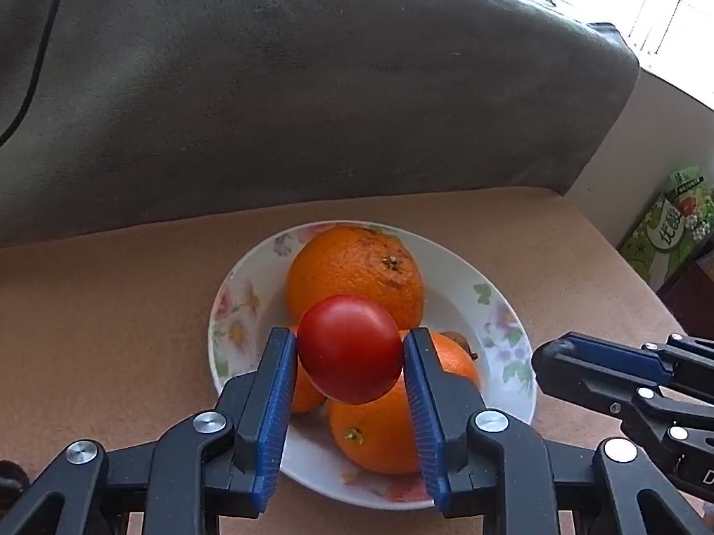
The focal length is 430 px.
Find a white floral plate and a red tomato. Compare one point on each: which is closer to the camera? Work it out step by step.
White floral plate: pixel (462, 302), depth: about 26.6 cm
Red tomato: pixel (349, 346), depth: about 11.2 cm
Depths: 11.2 < 26.6
Closer: red tomato
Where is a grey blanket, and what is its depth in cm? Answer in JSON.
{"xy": [224, 65], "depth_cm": 19.5}
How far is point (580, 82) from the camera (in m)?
0.34
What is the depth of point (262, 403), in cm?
8.5
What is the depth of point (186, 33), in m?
0.18
